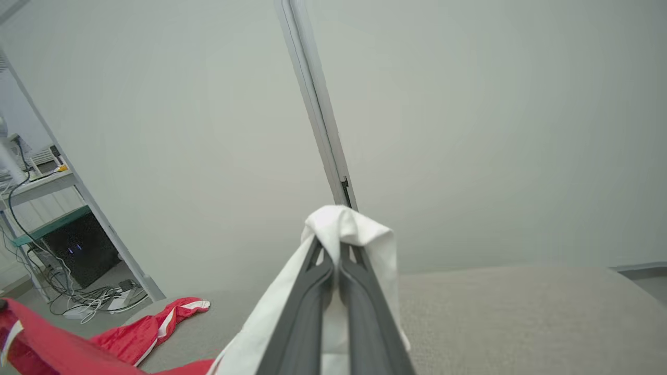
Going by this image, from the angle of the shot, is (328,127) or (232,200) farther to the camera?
(232,200)

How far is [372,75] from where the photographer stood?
50.0 centimetres

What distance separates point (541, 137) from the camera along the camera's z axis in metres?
0.507

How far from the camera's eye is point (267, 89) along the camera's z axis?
0.540m

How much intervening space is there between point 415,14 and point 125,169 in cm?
77.6

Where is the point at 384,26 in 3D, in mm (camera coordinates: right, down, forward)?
(92, -331, 462)

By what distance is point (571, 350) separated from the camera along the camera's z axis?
0.310m

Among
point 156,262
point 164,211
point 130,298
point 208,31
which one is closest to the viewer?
point 208,31

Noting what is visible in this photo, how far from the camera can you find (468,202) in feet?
1.918

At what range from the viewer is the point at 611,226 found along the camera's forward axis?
0.563 metres

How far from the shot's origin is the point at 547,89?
471mm

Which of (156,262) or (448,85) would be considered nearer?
(448,85)

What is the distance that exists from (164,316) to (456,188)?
699 millimetres

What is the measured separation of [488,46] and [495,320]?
0.468 meters

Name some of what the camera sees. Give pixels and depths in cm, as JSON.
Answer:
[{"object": "red garment", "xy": [156, 323], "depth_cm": 53.3}]

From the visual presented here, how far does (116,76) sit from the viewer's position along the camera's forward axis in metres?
0.570

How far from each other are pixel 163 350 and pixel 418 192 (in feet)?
2.005

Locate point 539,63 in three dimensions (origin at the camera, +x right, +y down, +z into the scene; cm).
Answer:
(37.5, -26.6, 45.4)
